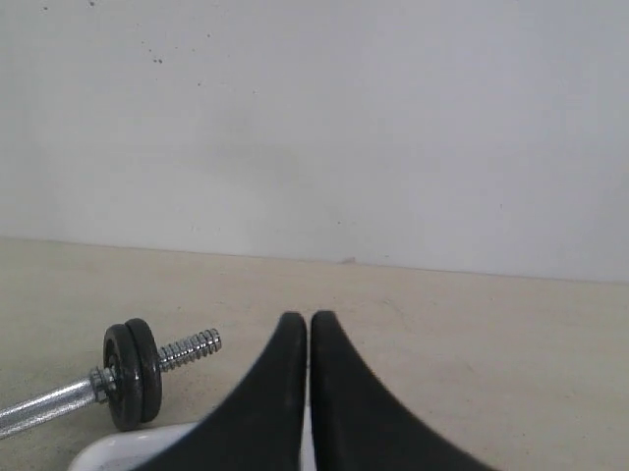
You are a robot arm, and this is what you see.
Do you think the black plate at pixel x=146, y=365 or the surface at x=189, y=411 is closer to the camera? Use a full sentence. Of the black plate at pixel x=146, y=365 and the surface at x=189, y=411, nearest the camera position is the black plate at pixel x=146, y=365.
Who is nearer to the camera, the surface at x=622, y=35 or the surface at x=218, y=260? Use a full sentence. Out of the surface at x=622, y=35 and the surface at x=218, y=260, closest to the camera is the surface at x=622, y=35.
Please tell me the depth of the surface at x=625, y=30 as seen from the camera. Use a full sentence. In this image, the depth of the surface at x=625, y=30 is roughly 21.5 inches.
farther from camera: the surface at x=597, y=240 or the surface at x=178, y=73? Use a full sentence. As for the surface at x=597, y=240 and the surface at x=178, y=73, the farther away is the surface at x=178, y=73.
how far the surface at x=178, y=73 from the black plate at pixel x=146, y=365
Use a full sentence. The distance from the surface at x=178, y=73 to the black plate at pixel x=146, y=365 is 19.2 inches.
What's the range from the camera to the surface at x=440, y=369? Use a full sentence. The distance between the camera and the surface at x=440, y=369 comes out to 19.3 inches.
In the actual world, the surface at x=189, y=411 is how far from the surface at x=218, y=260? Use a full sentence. From the surface at x=189, y=411 to the surface at x=218, y=260 it is 14.5 inches.
